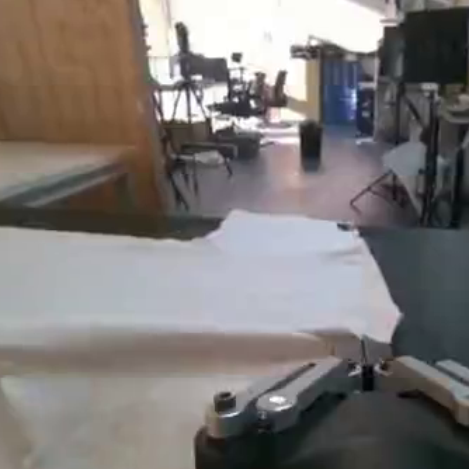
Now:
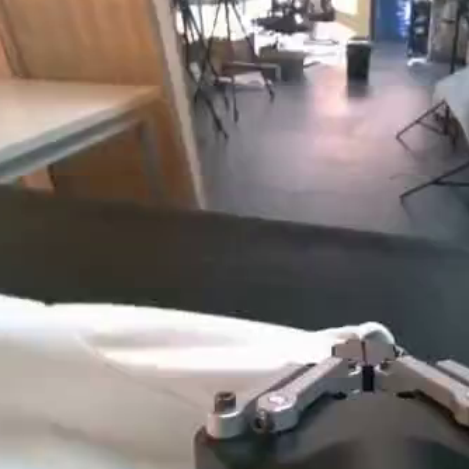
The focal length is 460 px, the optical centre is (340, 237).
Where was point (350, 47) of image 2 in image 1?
[302, 127]
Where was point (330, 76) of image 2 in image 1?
[285, 154]
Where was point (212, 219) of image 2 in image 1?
[207, 221]
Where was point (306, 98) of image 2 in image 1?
[263, 174]
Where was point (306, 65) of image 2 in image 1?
[262, 144]
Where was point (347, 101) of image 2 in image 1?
[302, 175]
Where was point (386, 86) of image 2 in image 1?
[338, 161]
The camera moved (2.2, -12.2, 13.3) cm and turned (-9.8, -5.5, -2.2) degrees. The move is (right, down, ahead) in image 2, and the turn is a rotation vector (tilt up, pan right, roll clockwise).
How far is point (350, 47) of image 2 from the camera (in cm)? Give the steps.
Same point in image 1: (302, 127)
Lens distortion: small
Without the rotation = (302, 127) rotated by (9.8, 5.5, 2.2) degrees = (351, 39)
Shift in y = 39 - 47 = -8 px, too small to triangulate
Depth by eye ≈ 507.4 cm
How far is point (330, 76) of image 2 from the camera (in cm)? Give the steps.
Same point in image 1: (285, 154)
Lens distortion: small
Without the rotation = (285, 154) rotated by (9.8, 5.5, 2.2) degrees = (333, 69)
Shift in y = 69 - 76 = -7 px, too small to triangulate
Depth by eye ≈ 527.9 cm
